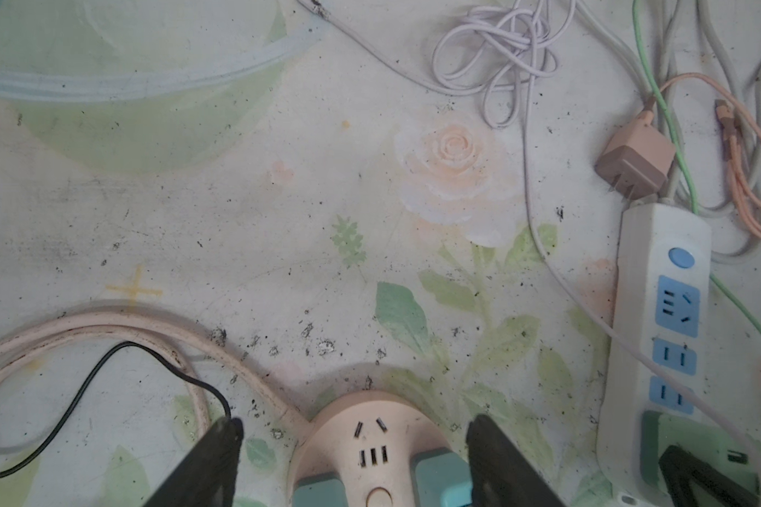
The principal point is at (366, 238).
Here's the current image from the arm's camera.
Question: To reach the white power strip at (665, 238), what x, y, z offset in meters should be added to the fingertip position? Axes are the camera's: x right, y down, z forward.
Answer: (0.227, -0.045, 0.175)

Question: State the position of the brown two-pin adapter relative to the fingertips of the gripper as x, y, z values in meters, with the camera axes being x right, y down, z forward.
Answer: (0.212, -0.097, 0.187)

